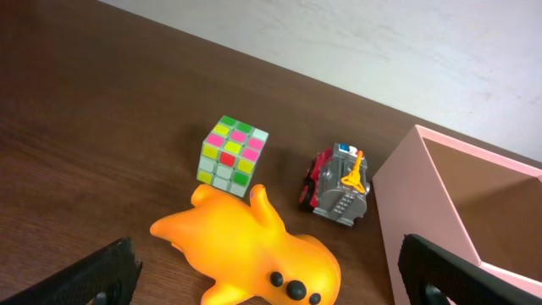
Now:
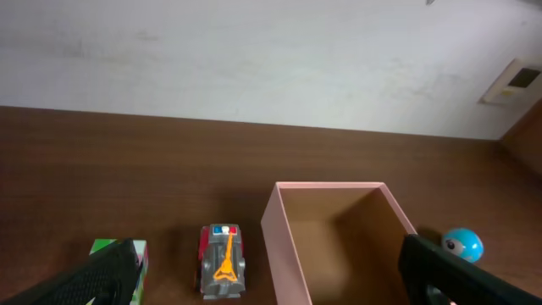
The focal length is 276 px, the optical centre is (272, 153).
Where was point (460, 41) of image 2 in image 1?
out of view
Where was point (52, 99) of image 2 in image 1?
[197, 25]
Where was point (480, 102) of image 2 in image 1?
out of view
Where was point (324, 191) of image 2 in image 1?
[466, 157]
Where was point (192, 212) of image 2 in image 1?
[303, 144]
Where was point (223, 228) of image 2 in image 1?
[351, 148]
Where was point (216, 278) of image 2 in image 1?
[342, 182]
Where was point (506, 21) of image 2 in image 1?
out of view
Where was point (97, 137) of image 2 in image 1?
[226, 63]
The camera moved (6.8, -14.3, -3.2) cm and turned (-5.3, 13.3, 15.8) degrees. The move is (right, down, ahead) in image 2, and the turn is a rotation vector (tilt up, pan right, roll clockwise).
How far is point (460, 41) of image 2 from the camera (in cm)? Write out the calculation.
In image 1: out of view, so can't triangulate
Depth by eye ≈ 63.0 cm
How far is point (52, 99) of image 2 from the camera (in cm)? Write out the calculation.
In image 1: (197, 25)
Lens distortion: small
With the camera's turn undone = (197, 25) rotated by (5.3, -13.3, -15.8) degrees = (74, 15)
Shift in y = 15 - 99 = -84 px
Pixels from centre = 15 - 153 = -138 px
Depth = (focal length × move down - pixels from centre × move ahead) / shift = (276 × (-14.3) - (-138) × (-3.2)) / (-84) = (-3946.8 - 441.6) / (-84) = -4388.4 / (-84) = 52.2 cm
